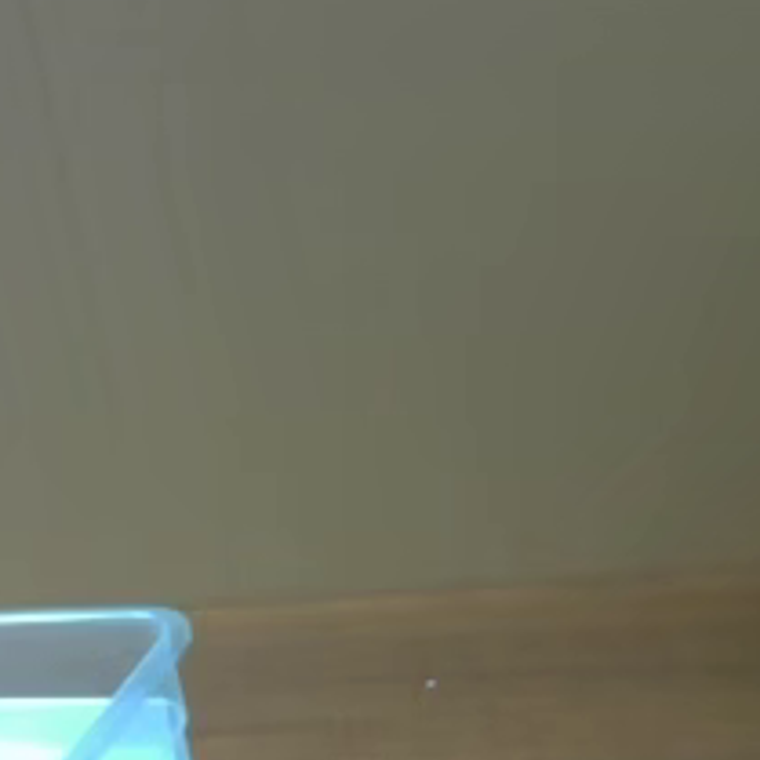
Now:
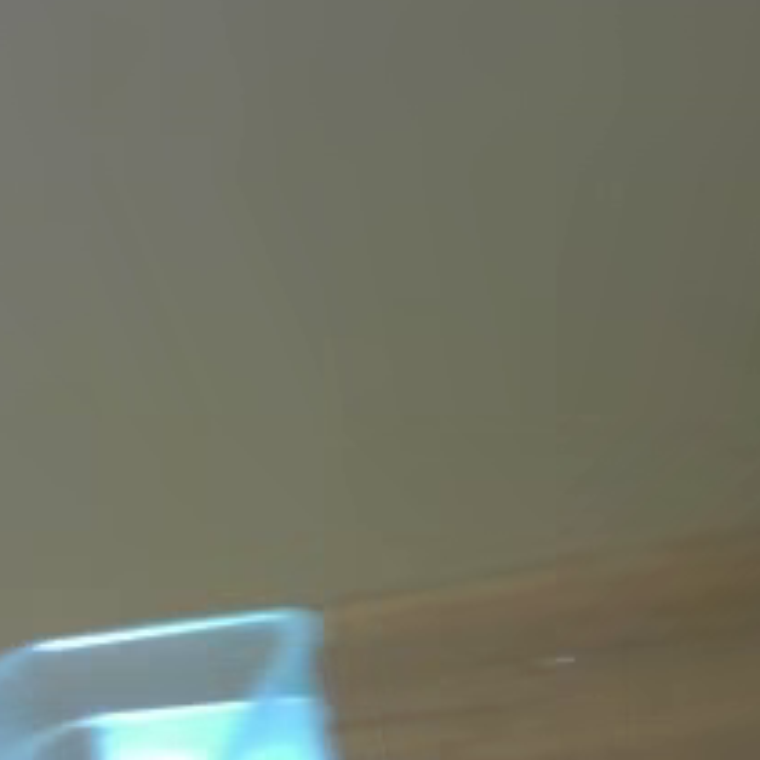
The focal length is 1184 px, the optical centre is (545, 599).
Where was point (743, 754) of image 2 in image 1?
out of view
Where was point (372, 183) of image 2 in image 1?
[288, 190]
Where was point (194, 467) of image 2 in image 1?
[74, 453]
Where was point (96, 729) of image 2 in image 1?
out of view
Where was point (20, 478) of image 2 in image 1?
out of view
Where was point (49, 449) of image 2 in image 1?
out of view
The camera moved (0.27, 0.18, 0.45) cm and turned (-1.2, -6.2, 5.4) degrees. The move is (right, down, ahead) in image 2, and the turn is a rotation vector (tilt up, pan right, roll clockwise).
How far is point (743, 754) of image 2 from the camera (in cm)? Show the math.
Match in image 1: out of view, so can't triangulate
Depth by eye ≈ 44.7 cm
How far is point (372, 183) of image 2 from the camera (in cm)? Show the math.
Match in image 1: (288, 190)
Lens distortion: small
Corrected for the turn = (288, 190) rotated by (1.2, 6.2, -5.4) degrees = (380, 190)
Disparity in x = 380 - 372 = 8 px, too small to triangulate
Depth by eye ≈ 55.4 cm
